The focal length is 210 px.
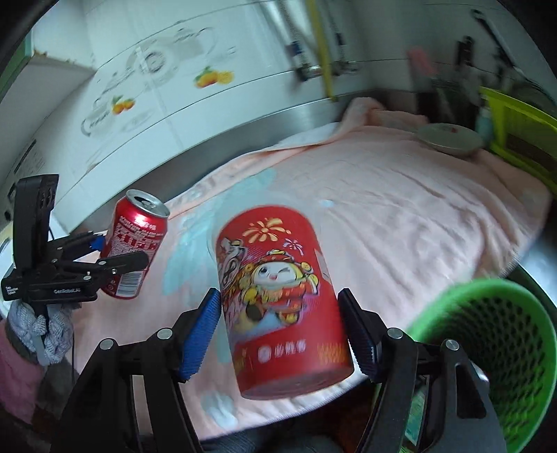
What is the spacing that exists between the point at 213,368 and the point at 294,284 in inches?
6.36

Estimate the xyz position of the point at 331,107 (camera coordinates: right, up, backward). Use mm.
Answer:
(156, 375, -526)

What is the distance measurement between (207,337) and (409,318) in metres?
0.180

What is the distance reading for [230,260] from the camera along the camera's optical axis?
11.3 cm

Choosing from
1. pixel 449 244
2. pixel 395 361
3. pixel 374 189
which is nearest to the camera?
pixel 395 361

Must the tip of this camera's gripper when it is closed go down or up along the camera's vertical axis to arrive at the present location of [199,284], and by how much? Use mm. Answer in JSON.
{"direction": "down", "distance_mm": 30}

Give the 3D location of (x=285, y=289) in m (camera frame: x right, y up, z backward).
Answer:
(0.003, -0.022, -0.091)

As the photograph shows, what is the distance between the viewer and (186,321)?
8.4cm

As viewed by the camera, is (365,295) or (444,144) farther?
(444,144)

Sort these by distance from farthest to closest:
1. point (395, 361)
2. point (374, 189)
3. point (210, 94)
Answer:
point (210, 94)
point (374, 189)
point (395, 361)

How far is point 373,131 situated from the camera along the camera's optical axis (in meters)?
0.486

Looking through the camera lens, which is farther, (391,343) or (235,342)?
(235,342)

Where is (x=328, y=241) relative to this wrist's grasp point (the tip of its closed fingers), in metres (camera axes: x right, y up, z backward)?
(0.064, 0.031, -0.139)

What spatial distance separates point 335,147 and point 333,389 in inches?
19.43

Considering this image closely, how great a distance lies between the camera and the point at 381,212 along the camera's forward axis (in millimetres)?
274

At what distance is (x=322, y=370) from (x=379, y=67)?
777 millimetres

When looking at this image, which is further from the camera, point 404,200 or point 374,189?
point 374,189

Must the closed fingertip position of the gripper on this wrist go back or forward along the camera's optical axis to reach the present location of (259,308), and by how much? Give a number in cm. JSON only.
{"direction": "back", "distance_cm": 4.1}

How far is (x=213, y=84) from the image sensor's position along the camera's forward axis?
41.8cm

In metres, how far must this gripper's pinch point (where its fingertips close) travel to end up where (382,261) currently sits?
0.146

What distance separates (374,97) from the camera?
1.779 feet

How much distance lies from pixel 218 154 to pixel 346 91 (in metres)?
0.438

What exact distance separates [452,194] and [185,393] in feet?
1.435

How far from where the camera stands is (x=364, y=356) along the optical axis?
7.1 centimetres

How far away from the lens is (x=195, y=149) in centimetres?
48.0

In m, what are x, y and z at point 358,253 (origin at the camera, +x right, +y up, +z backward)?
(0.094, -0.019, -0.238)

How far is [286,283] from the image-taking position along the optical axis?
93 mm
